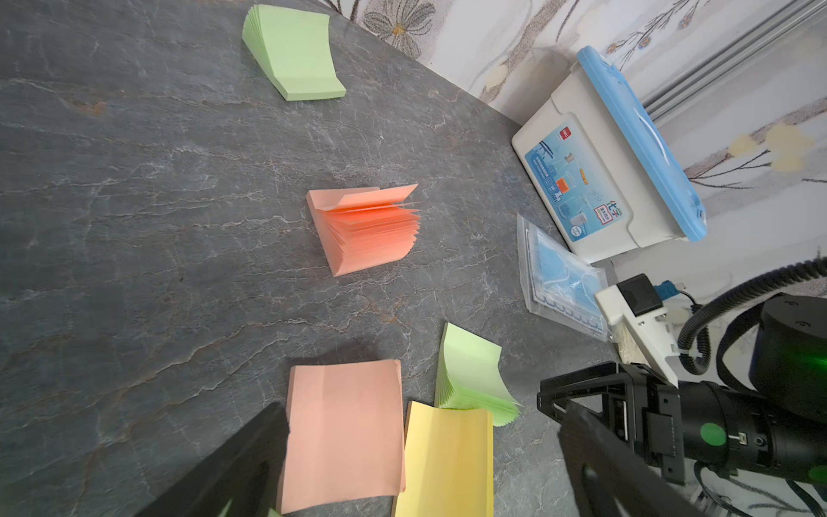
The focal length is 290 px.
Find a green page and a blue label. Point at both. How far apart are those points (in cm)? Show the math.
Green page: pixel (282, 35), depth ≈ 28.2 cm
Blue label: pixel (573, 176), depth ≈ 50.8 cm
Offset across the image ≈ 41.0 cm
Depth offset = 50.8 − 28.2 = 22.6 cm
Distance = √(offset across the image² + depth offset²) = √(41.0² + 22.6²) = 46.8 cm
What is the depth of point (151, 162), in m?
0.20
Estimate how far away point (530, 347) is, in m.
0.37
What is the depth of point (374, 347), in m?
0.25
